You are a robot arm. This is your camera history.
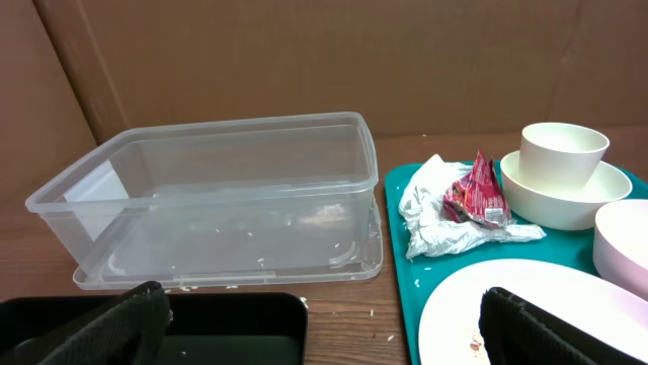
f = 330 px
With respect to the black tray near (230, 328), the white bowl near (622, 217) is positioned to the right in the frame.
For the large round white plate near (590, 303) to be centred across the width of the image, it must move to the left.
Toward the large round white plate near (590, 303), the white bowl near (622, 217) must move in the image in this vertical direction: down.
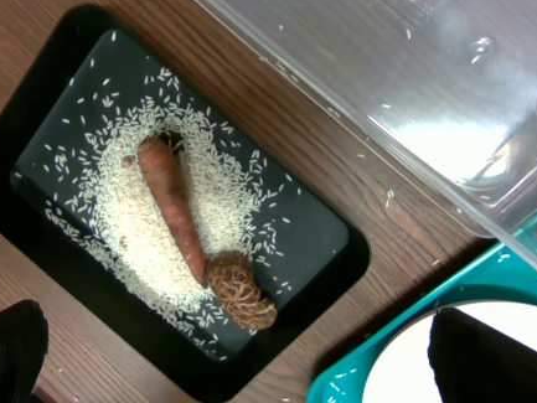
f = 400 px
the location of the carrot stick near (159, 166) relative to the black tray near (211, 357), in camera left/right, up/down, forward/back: 1.3 inches to the left, 6.4 inches up and 2.1 inches back
